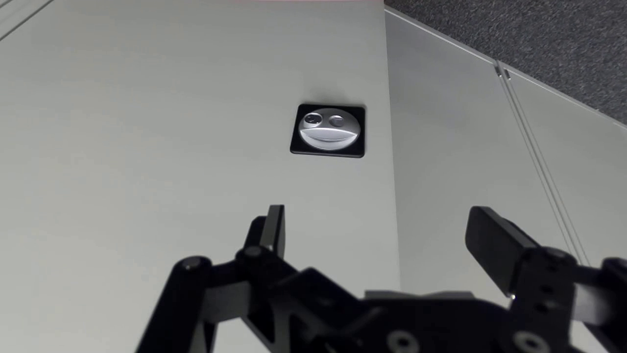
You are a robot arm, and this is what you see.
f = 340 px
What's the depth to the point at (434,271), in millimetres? 637
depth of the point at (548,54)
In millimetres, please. 1343
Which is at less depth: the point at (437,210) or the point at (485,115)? point at (437,210)
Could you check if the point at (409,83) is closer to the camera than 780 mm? nope
